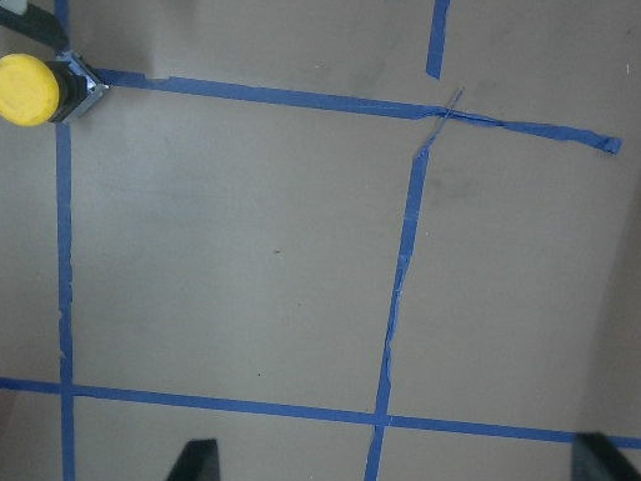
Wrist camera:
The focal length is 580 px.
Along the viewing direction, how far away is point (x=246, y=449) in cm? around 47.0 cm
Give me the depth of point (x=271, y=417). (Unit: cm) around 46.1 cm
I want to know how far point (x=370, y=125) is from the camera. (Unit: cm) around 39.3 cm
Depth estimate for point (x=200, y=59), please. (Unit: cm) around 38.5 cm
